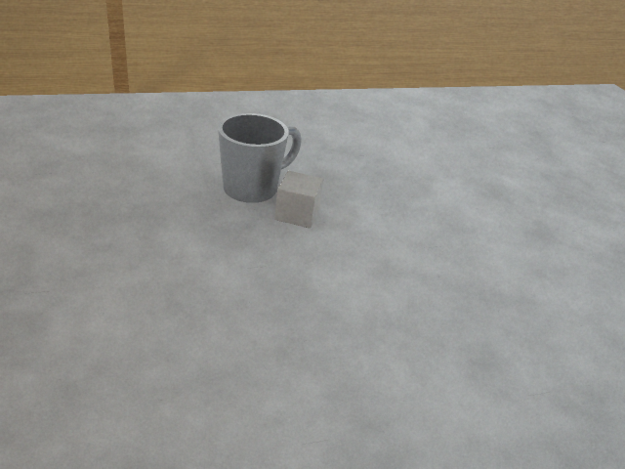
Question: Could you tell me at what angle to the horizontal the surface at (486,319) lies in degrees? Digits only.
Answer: 0

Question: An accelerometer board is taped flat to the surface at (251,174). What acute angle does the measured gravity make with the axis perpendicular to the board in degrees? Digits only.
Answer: 84

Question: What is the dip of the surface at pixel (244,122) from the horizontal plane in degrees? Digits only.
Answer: 85

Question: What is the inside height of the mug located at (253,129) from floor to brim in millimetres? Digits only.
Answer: 68

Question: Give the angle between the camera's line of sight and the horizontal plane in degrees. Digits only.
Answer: 37

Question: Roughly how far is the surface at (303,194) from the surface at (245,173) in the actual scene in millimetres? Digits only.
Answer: 67

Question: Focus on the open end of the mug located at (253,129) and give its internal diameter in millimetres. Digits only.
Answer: 64

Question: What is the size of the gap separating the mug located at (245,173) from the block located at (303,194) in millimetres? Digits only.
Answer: 10

